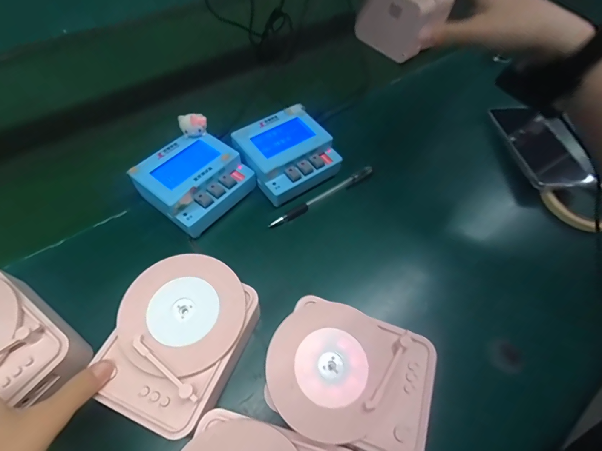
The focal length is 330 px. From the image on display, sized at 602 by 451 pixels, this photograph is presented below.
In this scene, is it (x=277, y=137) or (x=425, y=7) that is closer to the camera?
(x=277, y=137)

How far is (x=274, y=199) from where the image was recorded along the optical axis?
379mm

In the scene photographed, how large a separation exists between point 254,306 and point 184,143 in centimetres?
21.6

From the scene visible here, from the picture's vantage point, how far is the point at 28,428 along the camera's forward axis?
19.0cm

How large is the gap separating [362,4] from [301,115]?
13.74 inches

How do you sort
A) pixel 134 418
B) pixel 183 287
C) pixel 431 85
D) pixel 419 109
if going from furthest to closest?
1. pixel 419 109
2. pixel 431 85
3. pixel 183 287
4. pixel 134 418

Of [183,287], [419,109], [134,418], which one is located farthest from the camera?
[419,109]

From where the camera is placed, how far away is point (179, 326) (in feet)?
0.88

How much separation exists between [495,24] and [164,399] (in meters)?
0.43

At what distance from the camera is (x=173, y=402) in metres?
0.24

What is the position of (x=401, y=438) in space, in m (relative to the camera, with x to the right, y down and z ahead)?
(0.074, 0.158, 0.241)

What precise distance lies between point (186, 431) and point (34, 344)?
140 millimetres

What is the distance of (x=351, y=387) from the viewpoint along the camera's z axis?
253mm

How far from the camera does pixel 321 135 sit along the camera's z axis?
1.290 feet

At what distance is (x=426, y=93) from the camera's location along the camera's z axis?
0.50 metres

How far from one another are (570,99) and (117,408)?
46.2 cm

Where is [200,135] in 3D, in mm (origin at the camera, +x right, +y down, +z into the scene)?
(-118, -107, 383)

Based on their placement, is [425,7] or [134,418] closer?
[134,418]

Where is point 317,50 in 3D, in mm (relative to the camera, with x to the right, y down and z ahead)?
(27, -293, 546)

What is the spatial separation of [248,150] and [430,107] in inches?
12.55

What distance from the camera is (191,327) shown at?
0.27 m

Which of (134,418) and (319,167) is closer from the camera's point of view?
(134,418)

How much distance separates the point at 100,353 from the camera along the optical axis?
25.5 centimetres
